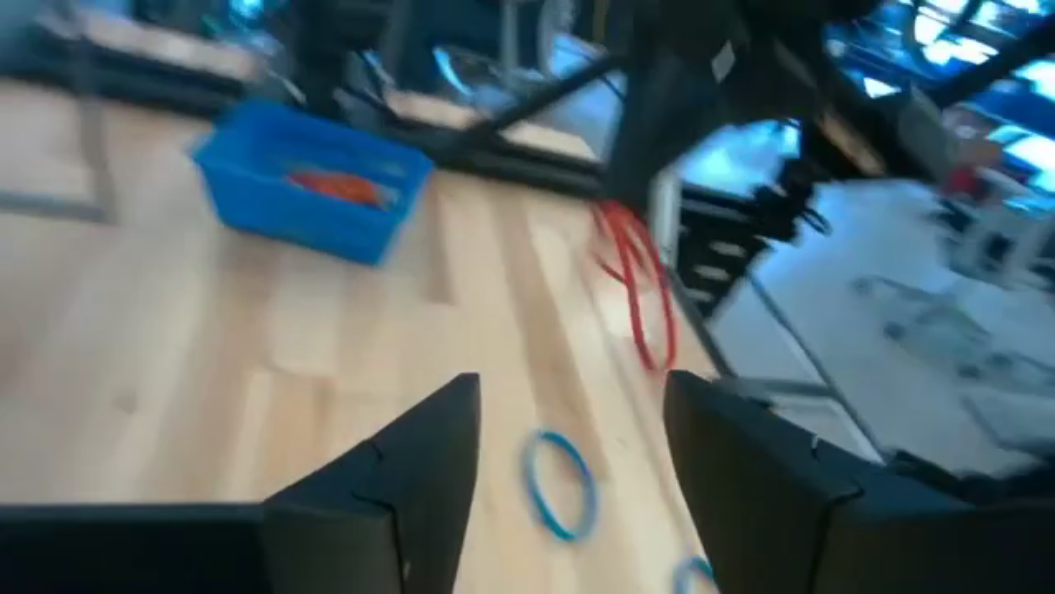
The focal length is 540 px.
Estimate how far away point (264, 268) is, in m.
0.386
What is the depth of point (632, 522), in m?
0.329
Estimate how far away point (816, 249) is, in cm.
320.9
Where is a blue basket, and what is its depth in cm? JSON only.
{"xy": [269, 142], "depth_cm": 45.8}
